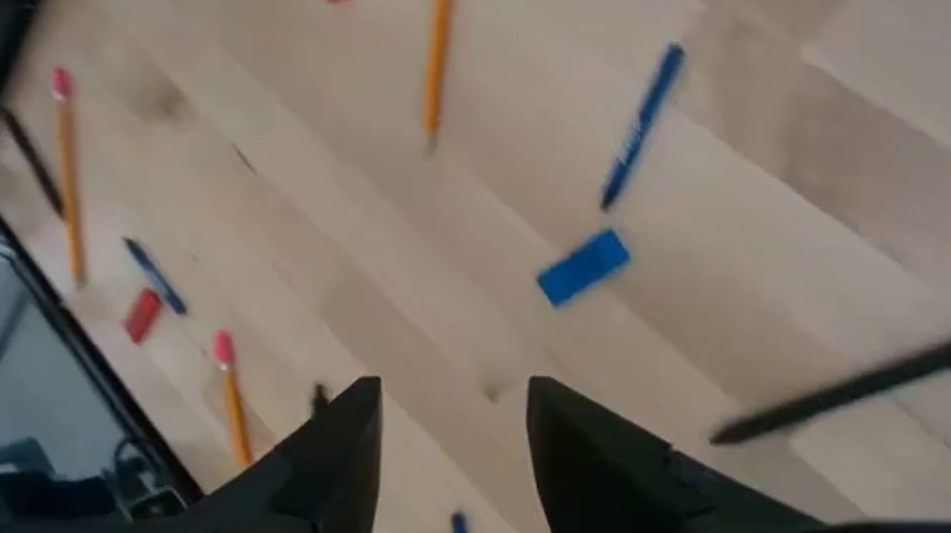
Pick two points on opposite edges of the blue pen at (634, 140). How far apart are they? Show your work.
Real size ~ 8.8 cm
Opposite edges: (603, 209), (678, 46)
Size in the image = sqrt((678 - 603)**2 + (209 - 46)**2) = 179 px
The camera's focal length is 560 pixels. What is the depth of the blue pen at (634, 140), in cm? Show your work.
Depth = focal length * real size / size in the image = 560 * 8.8 / 179 = 27.5 cm
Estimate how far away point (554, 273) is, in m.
0.312
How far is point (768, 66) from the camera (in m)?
0.265
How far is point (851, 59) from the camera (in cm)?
25.1
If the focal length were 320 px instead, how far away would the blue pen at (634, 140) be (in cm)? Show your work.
Depth = focal length * real size / size in the image = 320 * 8.8 / 179 = 15.7 cm
